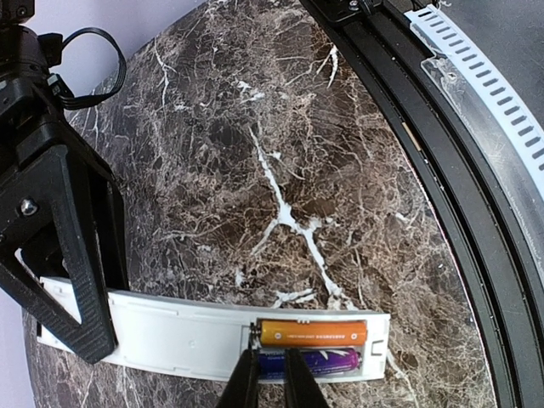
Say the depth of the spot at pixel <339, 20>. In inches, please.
I'd say 10.5 inches.

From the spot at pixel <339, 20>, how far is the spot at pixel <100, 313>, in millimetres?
Looks like 330 millimetres.

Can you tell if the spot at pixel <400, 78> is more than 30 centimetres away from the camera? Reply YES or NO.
NO

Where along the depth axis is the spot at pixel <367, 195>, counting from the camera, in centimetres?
21.8 centimetres from the camera.

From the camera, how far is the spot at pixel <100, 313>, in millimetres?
About 90 millimetres.

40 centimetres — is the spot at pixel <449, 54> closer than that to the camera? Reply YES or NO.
YES

